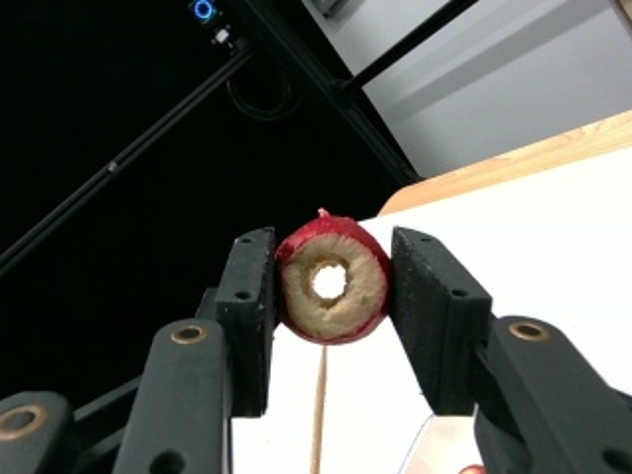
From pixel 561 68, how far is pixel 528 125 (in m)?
0.218

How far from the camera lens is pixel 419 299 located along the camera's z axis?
86 millimetres

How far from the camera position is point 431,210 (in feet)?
1.685

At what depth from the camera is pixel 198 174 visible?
1354mm

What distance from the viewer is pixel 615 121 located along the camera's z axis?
41.3 centimetres

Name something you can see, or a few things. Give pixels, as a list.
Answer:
- skewer [320, 415]

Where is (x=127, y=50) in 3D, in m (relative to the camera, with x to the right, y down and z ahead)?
(-0.570, -0.564, 1.267)

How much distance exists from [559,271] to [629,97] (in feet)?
4.500

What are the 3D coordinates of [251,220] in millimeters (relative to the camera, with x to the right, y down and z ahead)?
(-217, -56, 1444)

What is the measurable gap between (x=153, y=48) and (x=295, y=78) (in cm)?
47.2

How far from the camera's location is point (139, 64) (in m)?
1.281

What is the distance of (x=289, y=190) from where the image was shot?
1.530 metres

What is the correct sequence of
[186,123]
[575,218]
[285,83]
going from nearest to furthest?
1. [575,218]
2. [186,123]
3. [285,83]

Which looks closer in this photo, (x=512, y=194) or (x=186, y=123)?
(x=512, y=194)

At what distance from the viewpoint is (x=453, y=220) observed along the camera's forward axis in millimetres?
458

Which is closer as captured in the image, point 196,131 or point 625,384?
point 625,384

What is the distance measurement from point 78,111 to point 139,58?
0.257m

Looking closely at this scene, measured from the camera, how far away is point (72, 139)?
45.66 inches
